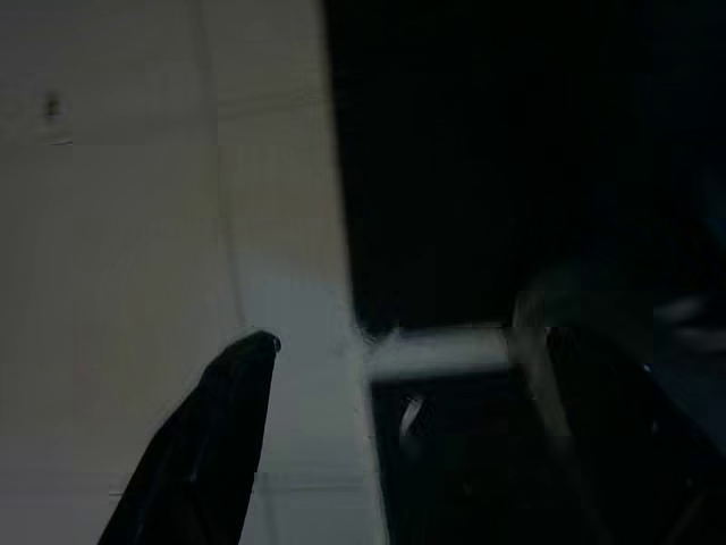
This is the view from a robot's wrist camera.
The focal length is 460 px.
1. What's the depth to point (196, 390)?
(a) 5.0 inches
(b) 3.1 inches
b
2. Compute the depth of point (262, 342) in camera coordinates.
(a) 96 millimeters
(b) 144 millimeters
a
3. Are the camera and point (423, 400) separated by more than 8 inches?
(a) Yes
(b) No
a
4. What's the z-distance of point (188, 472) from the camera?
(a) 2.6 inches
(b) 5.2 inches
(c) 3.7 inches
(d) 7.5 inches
a
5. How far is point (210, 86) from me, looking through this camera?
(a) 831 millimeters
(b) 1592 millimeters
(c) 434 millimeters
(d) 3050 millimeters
c
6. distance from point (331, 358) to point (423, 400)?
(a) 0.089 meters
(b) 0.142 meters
a
